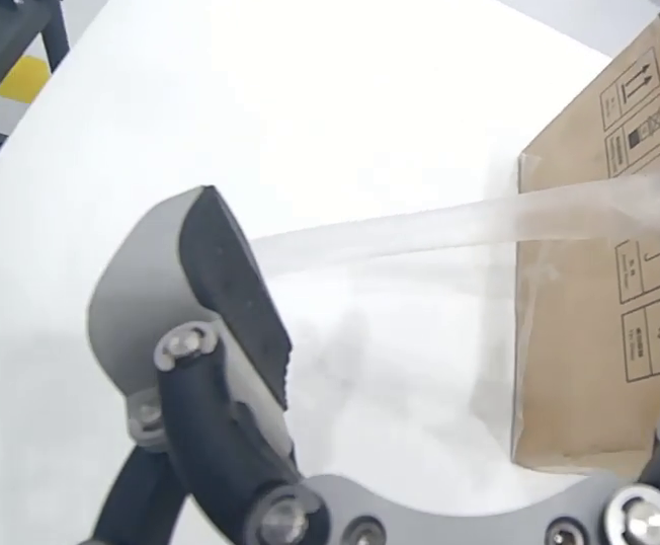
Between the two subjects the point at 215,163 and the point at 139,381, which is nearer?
the point at 139,381

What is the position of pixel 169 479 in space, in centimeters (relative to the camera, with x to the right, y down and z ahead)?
(-2.6, 3.4, 9.3)

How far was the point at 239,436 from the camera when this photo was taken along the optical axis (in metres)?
0.08

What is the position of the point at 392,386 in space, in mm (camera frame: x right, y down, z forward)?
(35, 65, 286)

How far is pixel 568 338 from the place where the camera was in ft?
0.84

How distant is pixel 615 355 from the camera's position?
0.708 feet

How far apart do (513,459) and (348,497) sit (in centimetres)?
25.4

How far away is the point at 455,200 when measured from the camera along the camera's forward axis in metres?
0.34

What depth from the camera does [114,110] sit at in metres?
0.31

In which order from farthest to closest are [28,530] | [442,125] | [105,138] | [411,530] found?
[442,125]
[105,138]
[28,530]
[411,530]

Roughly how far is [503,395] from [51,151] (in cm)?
29.2

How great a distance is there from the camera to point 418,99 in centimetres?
36.7

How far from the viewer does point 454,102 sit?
0.37 m

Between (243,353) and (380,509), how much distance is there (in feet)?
0.13

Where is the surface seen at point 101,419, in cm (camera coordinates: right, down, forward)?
(-9.9, 6.4, 25.4)

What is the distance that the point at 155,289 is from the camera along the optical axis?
0.09 metres

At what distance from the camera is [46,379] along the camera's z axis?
0.838ft

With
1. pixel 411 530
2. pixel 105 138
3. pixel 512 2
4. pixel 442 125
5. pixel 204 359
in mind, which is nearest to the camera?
pixel 411 530

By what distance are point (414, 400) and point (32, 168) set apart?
0.24 meters

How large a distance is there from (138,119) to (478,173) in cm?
22.9

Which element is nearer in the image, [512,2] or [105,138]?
[105,138]

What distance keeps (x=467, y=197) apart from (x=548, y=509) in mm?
306

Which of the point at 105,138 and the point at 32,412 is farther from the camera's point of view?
the point at 105,138
